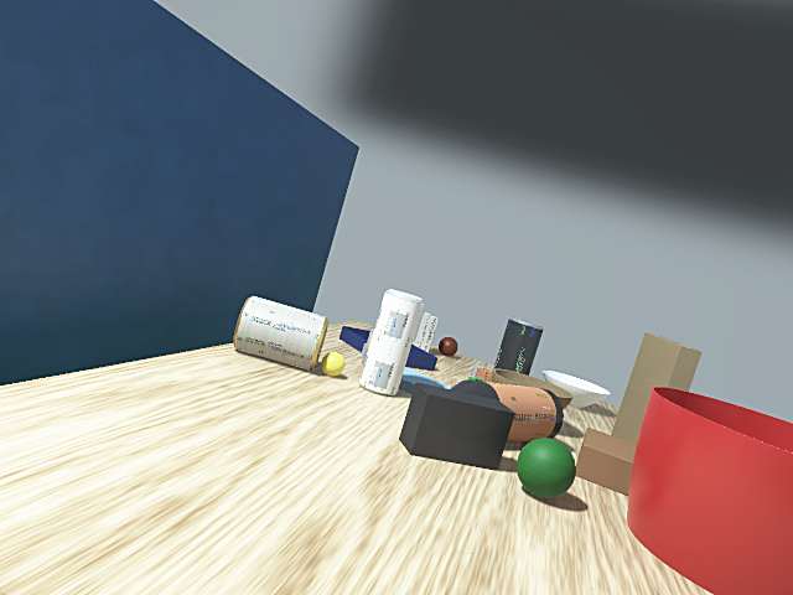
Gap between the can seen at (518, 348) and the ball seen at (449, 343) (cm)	10.5
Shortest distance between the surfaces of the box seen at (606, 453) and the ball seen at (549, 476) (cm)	9.4
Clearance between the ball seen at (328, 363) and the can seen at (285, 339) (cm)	0.6
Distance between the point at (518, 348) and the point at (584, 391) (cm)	13.5
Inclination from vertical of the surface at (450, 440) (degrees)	0
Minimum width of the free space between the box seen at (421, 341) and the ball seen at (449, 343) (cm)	4.2
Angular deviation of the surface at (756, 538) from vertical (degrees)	7
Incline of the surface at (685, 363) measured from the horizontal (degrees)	90
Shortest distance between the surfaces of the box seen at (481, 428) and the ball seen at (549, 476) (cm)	2.4
